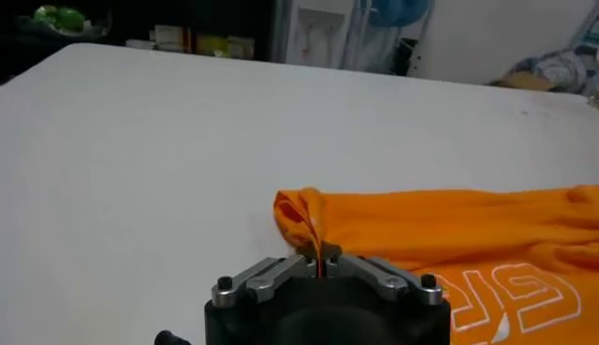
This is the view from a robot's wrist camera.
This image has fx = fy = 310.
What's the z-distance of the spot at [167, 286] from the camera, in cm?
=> Roughly 20.2 centimetres.
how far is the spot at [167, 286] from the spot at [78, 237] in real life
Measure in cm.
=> About 8.1 centimetres, straight-line.
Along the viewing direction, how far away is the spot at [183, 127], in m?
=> The camera is 0.367 metres from the spot at [183, 127].
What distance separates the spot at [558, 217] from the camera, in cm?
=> About 31.4 centimetres.
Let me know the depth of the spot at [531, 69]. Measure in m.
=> The depth is 2.143 metres.
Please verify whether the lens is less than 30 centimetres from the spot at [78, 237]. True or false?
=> True.
